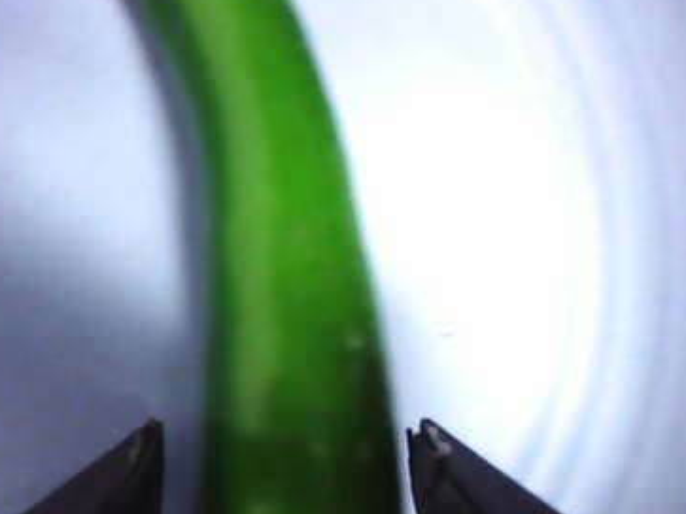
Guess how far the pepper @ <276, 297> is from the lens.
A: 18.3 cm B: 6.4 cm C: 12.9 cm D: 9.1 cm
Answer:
A
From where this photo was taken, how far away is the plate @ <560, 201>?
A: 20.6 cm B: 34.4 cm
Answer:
A
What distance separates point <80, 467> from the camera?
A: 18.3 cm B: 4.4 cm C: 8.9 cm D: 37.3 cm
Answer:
A
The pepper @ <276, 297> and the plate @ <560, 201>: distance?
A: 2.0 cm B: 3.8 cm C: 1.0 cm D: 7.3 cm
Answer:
D
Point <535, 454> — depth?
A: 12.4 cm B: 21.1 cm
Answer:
B
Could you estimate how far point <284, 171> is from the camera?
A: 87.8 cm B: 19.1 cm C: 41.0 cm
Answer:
B
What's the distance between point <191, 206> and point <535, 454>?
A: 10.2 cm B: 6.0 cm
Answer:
A
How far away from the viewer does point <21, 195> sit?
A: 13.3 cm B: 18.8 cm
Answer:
B
